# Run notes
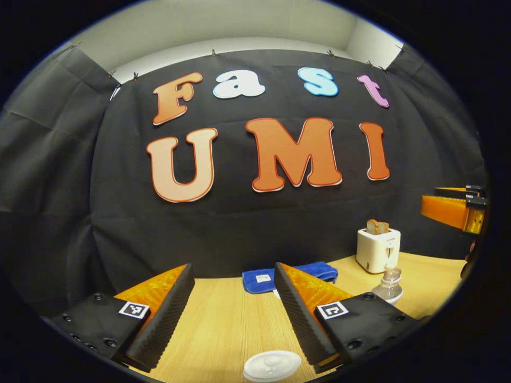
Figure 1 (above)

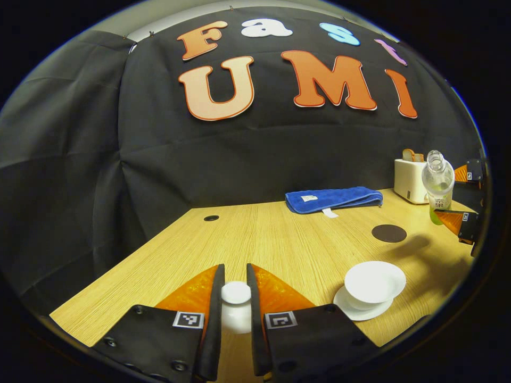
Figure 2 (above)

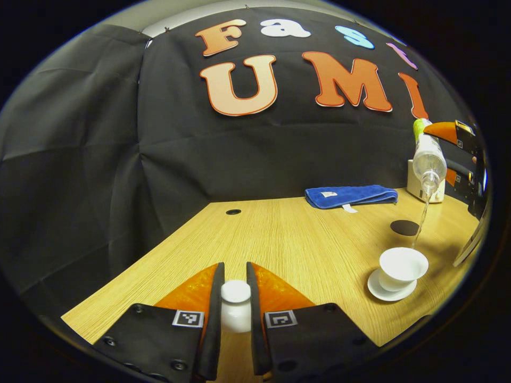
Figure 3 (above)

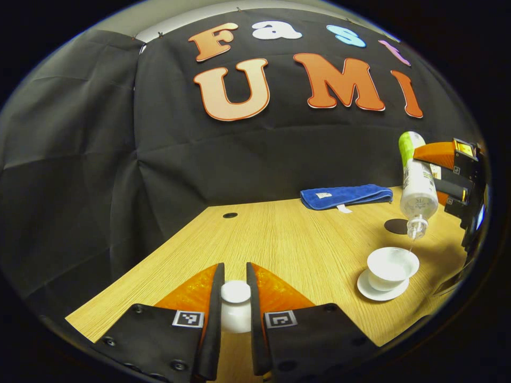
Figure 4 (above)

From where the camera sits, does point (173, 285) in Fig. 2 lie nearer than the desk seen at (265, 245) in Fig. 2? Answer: yes
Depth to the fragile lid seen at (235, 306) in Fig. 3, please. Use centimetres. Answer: about 8.9 centimetres
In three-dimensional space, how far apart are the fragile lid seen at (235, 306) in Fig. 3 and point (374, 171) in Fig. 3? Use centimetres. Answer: about 79.2 centimetres
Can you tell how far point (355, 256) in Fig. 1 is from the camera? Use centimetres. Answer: about 59.8 centimetres
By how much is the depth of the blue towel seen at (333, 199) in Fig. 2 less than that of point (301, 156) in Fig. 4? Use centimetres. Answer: 10.6 centimetres
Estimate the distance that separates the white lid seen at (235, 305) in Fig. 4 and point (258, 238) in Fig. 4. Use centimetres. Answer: about 35.6 centimetres
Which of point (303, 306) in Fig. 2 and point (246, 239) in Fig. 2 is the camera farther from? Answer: point (246, 239) in Fig. 2
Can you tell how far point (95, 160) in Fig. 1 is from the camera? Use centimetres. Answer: about 55.1 centimetres
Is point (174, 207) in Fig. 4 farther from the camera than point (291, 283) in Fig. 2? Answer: yes
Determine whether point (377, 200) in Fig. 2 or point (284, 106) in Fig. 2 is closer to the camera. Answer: point (377, 200) in Fig. 2
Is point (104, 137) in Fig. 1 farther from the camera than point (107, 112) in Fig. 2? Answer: yes
